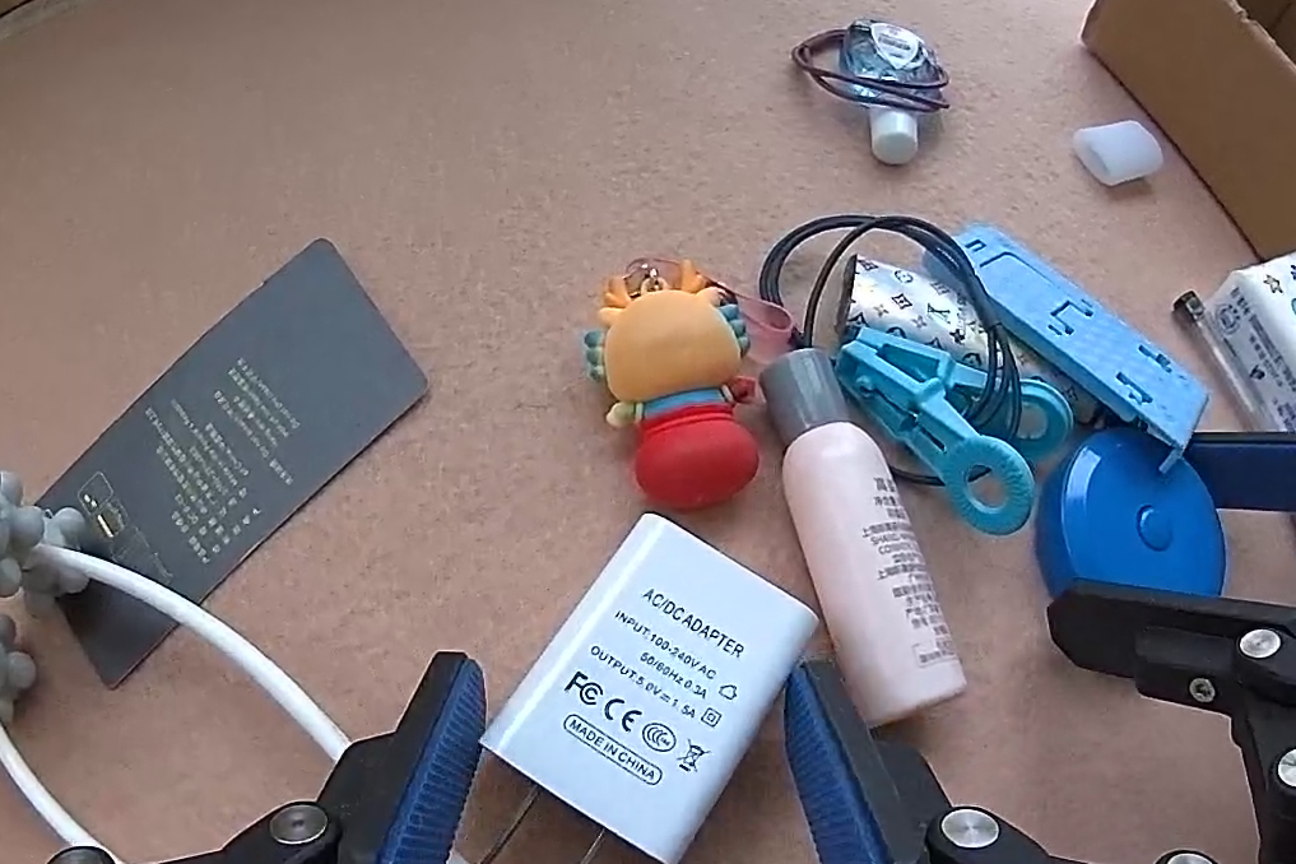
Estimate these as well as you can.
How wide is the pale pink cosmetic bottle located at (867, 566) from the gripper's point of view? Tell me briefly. It measures about 20 millimetres.
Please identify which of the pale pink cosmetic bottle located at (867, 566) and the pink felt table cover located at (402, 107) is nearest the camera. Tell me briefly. The pale pink cosmetic bottle sits closer.
